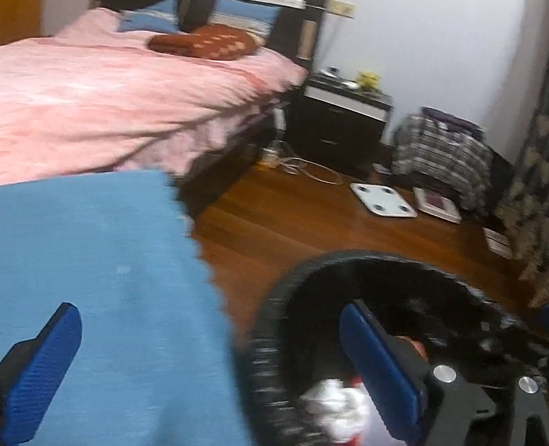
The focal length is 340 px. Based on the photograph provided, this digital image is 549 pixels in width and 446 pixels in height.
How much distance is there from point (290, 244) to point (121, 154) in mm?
738

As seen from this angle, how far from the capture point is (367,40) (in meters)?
1.829

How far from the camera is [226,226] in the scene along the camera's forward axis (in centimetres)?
126.4

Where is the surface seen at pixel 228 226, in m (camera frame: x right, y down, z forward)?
(-0.172, 0.014, 1.260)

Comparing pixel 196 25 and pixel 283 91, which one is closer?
pixel 283 91

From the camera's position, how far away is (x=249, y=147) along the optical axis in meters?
1.537

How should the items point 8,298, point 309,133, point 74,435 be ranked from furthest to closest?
point 309,133
point 8,298
point 74,435

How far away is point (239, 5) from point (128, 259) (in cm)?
203.5

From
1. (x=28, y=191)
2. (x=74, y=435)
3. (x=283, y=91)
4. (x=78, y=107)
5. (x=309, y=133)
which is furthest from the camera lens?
(x=309, y=133)

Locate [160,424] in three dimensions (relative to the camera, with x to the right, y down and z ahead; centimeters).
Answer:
(-7.3, 14.5, 20.0)

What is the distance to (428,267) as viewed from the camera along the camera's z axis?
410 millimetres

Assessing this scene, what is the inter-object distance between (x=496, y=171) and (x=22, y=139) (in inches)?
87.97

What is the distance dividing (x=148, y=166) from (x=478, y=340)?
83.3 cm

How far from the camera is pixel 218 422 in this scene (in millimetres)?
213

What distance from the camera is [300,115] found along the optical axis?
1823 mm

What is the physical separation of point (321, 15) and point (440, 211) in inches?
52.82

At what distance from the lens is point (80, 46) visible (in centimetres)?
135.1

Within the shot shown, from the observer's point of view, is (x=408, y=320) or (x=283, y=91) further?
(x=283, y=91)

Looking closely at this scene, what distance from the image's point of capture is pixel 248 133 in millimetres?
1423

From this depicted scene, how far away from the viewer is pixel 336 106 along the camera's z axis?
1.739 metres

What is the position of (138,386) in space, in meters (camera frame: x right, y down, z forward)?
(-0.097, 0.126, 0.220)

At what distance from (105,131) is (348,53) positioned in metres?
1.727

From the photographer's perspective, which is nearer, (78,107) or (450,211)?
(78,107)
